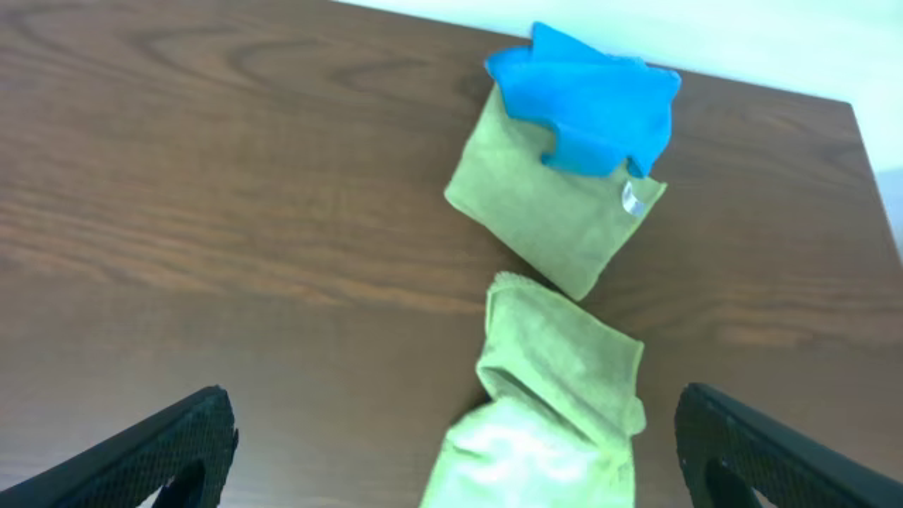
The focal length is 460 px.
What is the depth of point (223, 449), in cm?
9.2
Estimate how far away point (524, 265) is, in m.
0.452
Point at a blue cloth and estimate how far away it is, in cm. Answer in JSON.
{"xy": [579, 91], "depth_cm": 48.7}
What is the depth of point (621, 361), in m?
0.421
